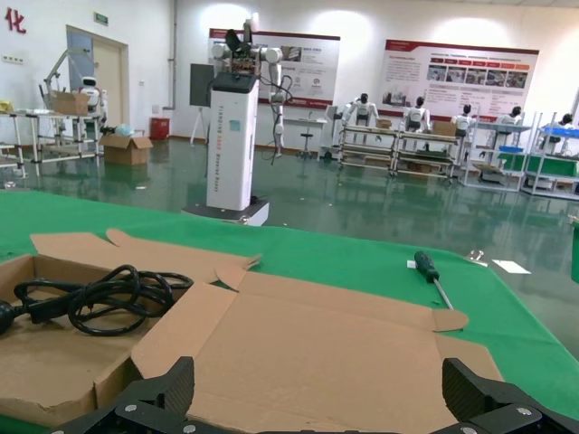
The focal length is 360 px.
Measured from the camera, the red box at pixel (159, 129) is 689.0 cm away.
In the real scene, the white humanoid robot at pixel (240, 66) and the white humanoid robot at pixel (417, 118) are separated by 432.8 cm, point to point.
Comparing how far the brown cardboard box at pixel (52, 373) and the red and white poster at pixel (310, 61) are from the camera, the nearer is the brown cardboard box.
